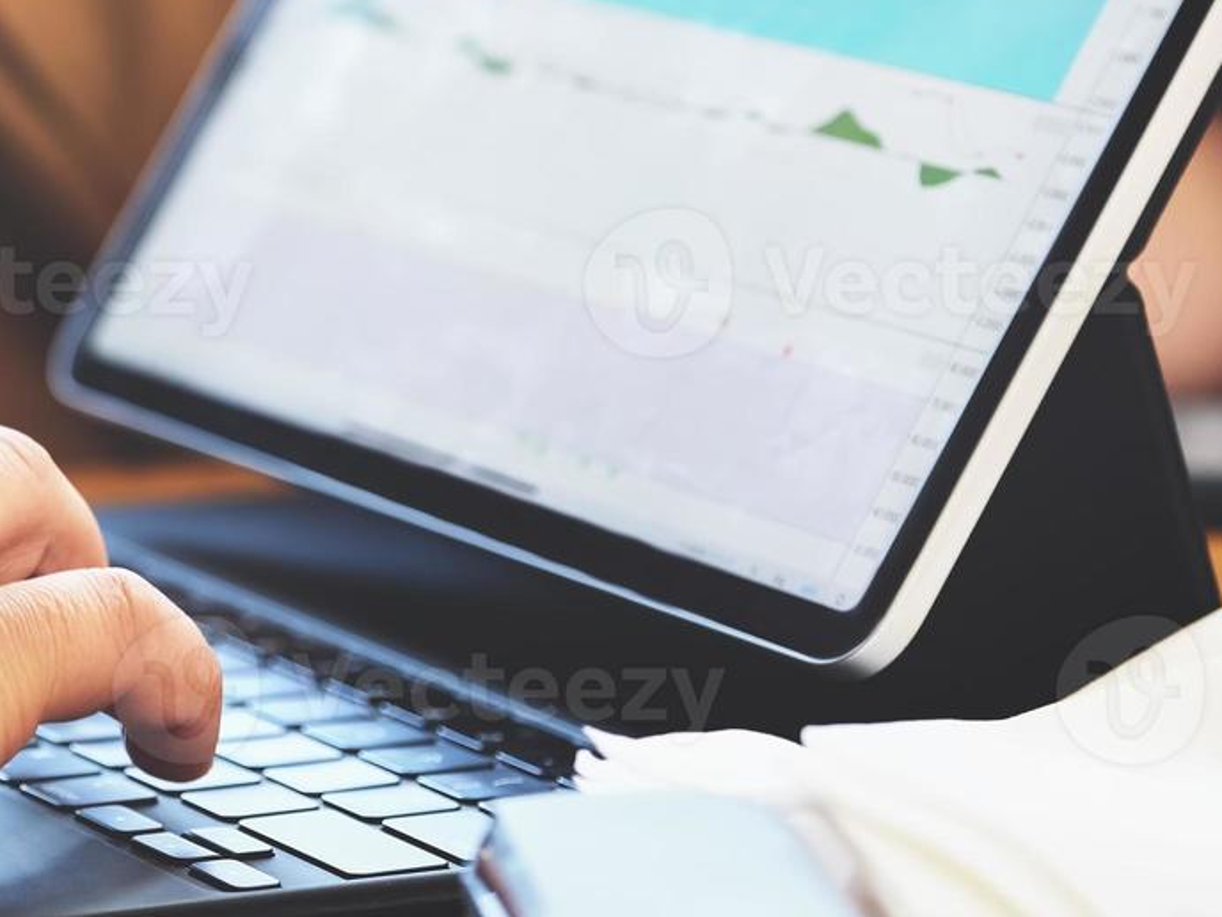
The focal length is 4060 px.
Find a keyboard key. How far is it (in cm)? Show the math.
Pixel: (343, 846)
Edges: (247, 825), (443, 866)
Span in pixels = sqrt((443 - 247)^2 + (866 - 825)^2) = 200 px
True span: about 2.9 cm
Depth = focal length * true span / span in pixels = 4060 * 2.9 / 200 = 58.9 cm
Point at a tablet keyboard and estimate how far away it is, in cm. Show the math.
Pixel: (304, 770)
Edges: (2, 775), (571, 759)
Span in pixels = sqrt((571 - 2)^2 + (775 - 759)^2) = 569 px
True span: about 8.6 cm
Depth = focal length * true span / span in pixels = 4060 * 8.6 / 569 = 61.4 cm
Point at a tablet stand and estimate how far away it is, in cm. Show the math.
Pixel: (658, 674)
Edges: (125, 555), (1205, 548)
Span in pixels = sqrt((1205 - 125)^2 + (555 - 548)^2) = 1080 px
True span: about 16.7 cm
Depth = focal length * true span / span in pixels = 4060 * 16.7 / 1080 = 62.8 cm
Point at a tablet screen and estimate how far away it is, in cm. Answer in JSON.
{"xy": [737, 18], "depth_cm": 68.8}
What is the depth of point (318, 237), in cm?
74.7
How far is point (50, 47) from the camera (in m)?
0.891
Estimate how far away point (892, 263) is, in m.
0.642
